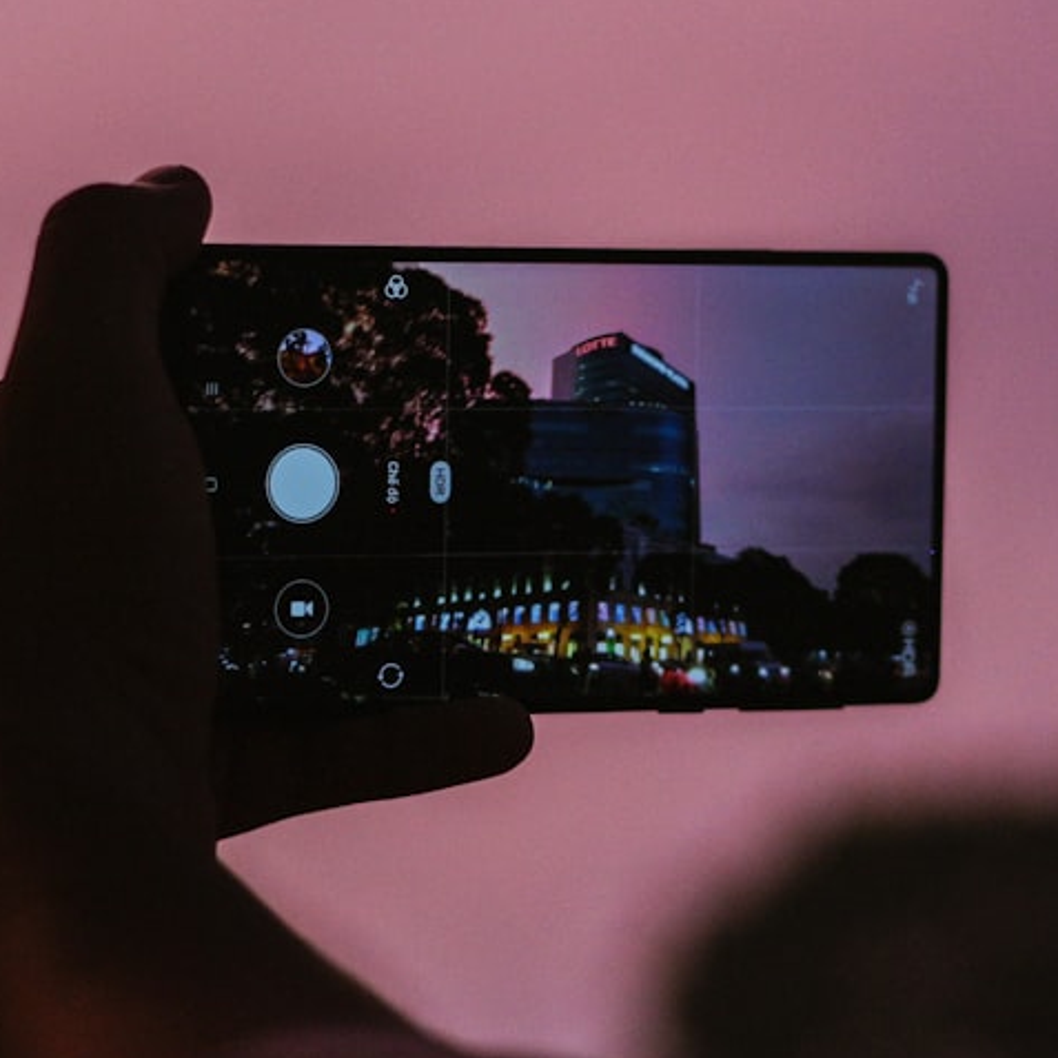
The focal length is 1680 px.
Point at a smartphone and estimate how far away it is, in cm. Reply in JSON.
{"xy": [571, 471], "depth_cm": 28.7}
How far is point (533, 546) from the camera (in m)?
0.287
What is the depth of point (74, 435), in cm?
21.5
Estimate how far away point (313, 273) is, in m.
0.281
